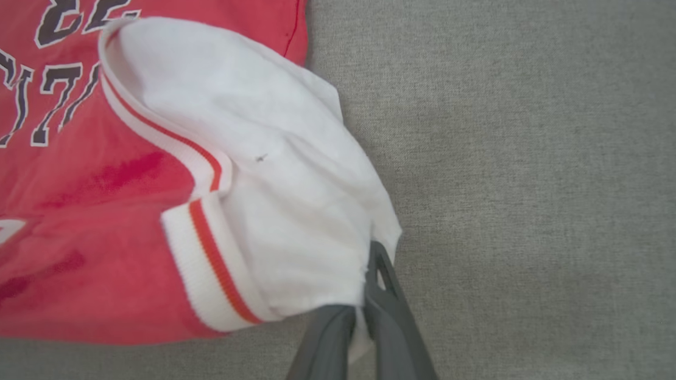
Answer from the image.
pixel x=74, y=374-pixel x=670, y=64 closer to camera: Pixel x=670, y=64
pixel x=670, y=298-pixel x=547, y=55 closer to camera: Pixel x=670, y=298
distance from camera to pixel x=600, y=255: 131 mm
range pixel x=74, y=374 to pixel x=542, y=157: 298 mm
straight-line distance pixel x=620, y=248 to pixel x=670, y=298: 31 mm
range pixel x=670, y=64 to pixel x=600, y=255: 114 mm
estimated depth of pixel x=542, y=157: 144 mm
